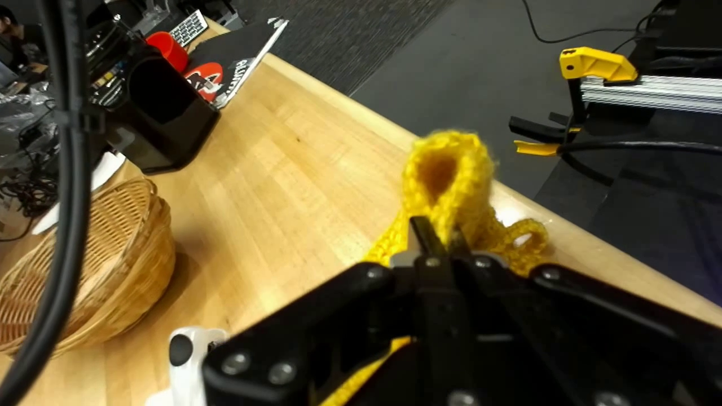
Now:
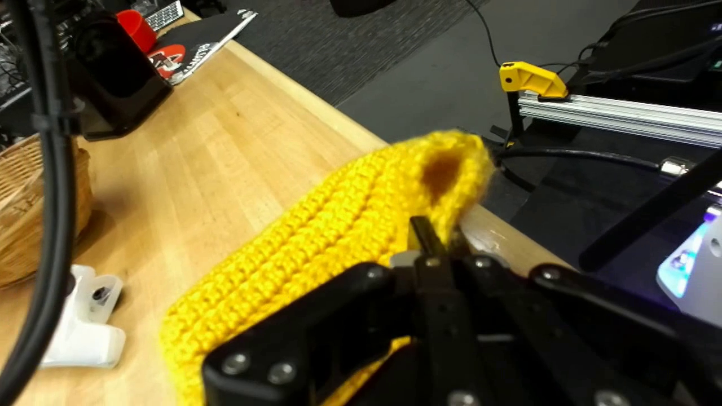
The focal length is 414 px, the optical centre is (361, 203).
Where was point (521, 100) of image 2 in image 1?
[584, 86]
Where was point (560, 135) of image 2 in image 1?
[632, 119]
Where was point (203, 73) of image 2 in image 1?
[247, 93]
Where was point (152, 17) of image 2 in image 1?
[175, 31]
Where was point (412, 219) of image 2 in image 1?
on the gripper
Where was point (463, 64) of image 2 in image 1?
[484, 30]
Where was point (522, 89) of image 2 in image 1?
[585, 75]
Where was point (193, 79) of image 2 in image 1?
[238, 100]
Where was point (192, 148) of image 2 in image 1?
[259, 179]
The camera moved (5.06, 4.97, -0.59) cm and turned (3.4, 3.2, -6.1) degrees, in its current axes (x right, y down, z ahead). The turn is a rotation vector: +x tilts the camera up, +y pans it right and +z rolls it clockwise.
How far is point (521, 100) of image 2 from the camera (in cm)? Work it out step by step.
In image 1: (584, 86)
Lens distortion: small
Without the rotation = (584, 86) rotated by (-3.4, -3.2, 6.1) degrees = (562, 137)
Parallax in x = 562 - 521 = 41 px
Pixels from centre = 562 - 361 = 201 px
Depth = (focal length * move right - pixels from centre * move ahead) / parallax = (414 * 5.06 - 201 * (-0.59)) / 41 = (2094.84 - (-118.59)) / 41 = 2213.43 / 41 = 54.0 cm
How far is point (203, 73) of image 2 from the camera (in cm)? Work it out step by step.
In image 1: (247, 93)
Lens distortion: small
Without the rotation = (247, 93) rotated by (-3.4, -3.2, 6.1) degrees = (235, 105)
Parallax in x = 235 - 203 = 32 px
Pixels from centre = 235 - 361 = -126 px
Depth = (focal length * move right - pixels from centre * move ahead) / parallax = (414 * 5.06 - (-126) * (-0.59)) / 32 = (2094.84 - 74.34) / 32 = 2020.5 / 32 = 63.1 cm
